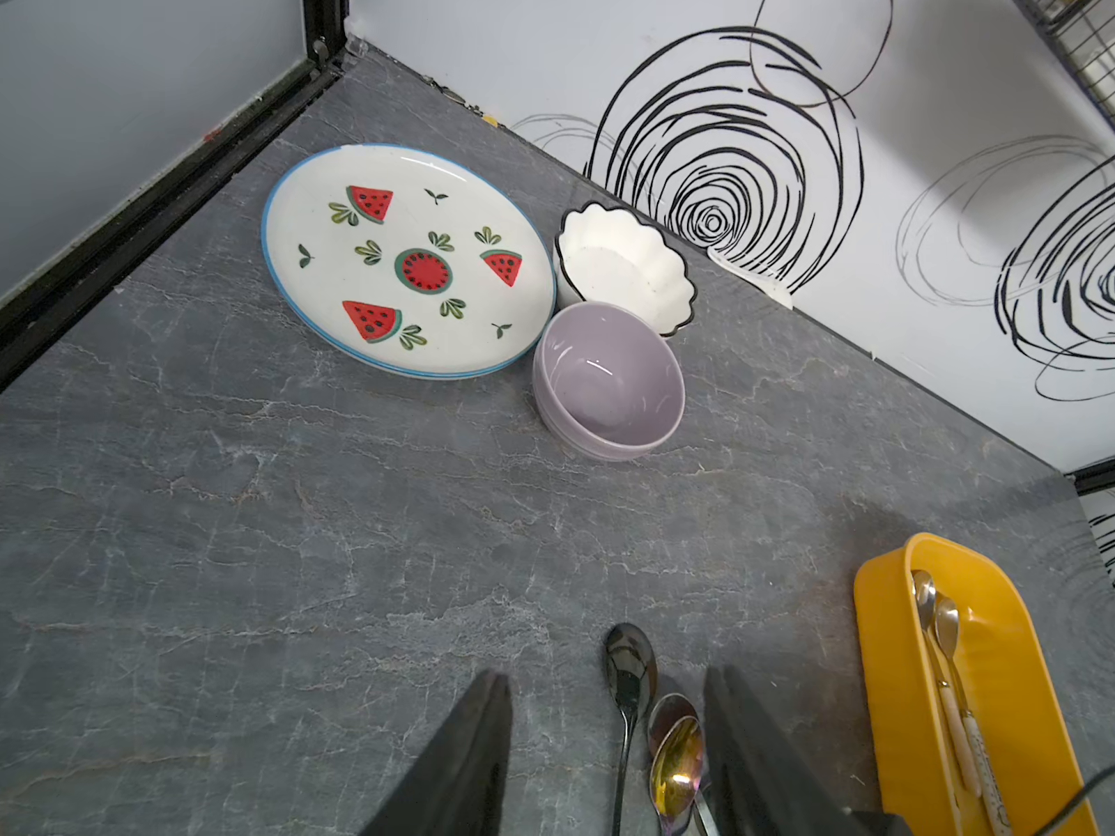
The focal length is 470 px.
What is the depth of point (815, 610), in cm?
40.6
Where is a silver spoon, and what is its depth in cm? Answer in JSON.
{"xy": [971, 782], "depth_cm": 39.0}
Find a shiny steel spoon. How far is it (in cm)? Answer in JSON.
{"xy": [678, 764], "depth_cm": 28.7}
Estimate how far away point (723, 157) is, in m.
0.515
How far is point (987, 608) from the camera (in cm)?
44.8
